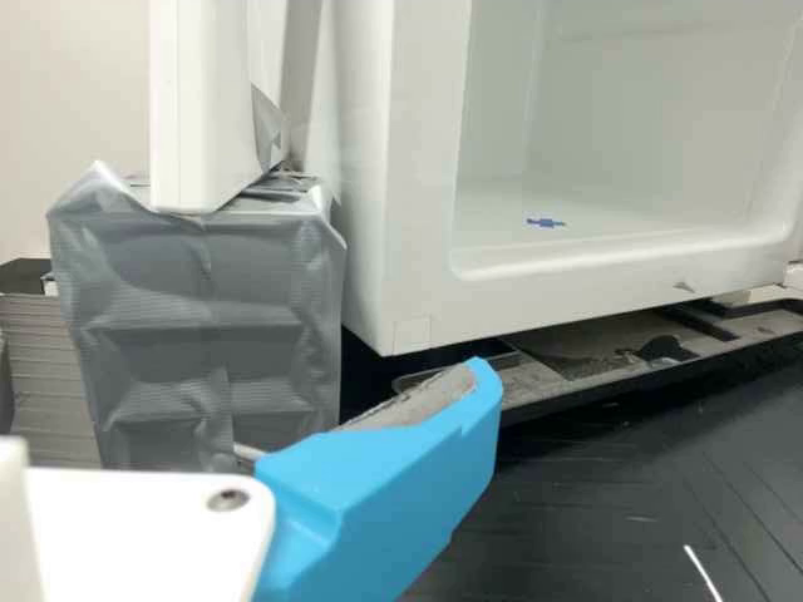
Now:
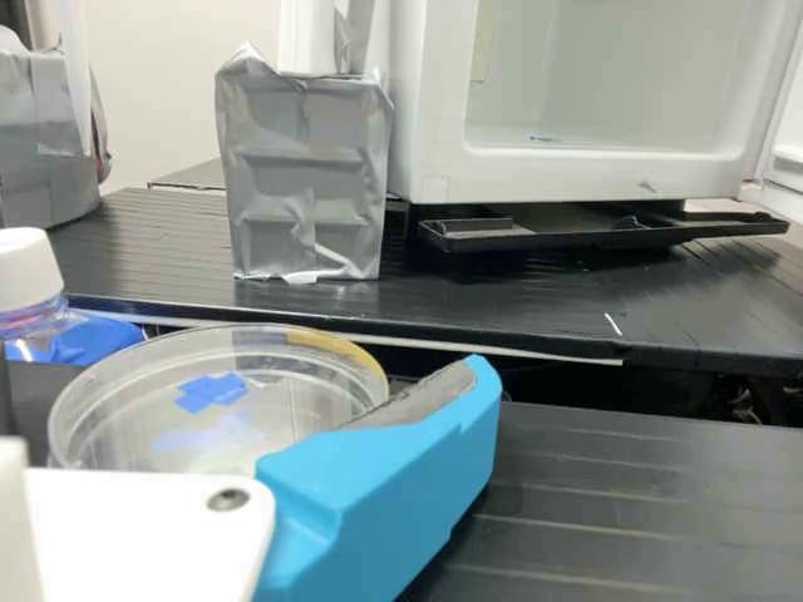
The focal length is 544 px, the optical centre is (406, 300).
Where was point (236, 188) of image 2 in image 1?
[99, 379]
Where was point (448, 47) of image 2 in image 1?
[424, 141]
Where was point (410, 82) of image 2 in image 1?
[371, 190]
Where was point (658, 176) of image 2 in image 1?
[695, 274]
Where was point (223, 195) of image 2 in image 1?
hidden
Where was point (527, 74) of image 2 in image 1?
[506, 124]
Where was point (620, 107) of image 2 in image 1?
[622, 166]
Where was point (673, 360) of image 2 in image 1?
out of view
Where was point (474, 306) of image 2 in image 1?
[487, 544]
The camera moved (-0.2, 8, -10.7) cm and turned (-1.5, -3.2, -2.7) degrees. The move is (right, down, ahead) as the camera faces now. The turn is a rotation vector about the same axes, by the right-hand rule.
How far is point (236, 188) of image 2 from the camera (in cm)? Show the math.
Match in image 1: (99, 379)
Lens distortion: small
Without the rotation = (99, 379) rotated by (1.5, 3.2, 2.7) degrees = (136, 349)
Parallax in y = 349 - 188 = 161 px
Pixels from centre = 349 - 300 = 49 px
Depth = (focal length * move down - pixels from centre * move ahead) / parallax = (544 * 8 - 49 * (-10.7)) / 161 = (4352 - (-524.3)) / 161 = 4876.3 / 161 = 30.3 cm
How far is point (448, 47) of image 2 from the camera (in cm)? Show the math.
Match in image 1: (424, 141)
Lens distortion: small
Without the rotation = (424, 141) rotated by (1.5, 3.2, 2.7) degrees = (463, 127)
Parallax in y = 127 - 47 = 80 px
Pixels from centre = 127 - 300 = -173 px
Depth = (focal length * move down - pixels from centre * move ahead) / parallax = (544 * 8 - (-173) * (-10.7)) / 80 = (4352 - 1851.1) / 80 = 2500.9 / 80 = 31.3 cm
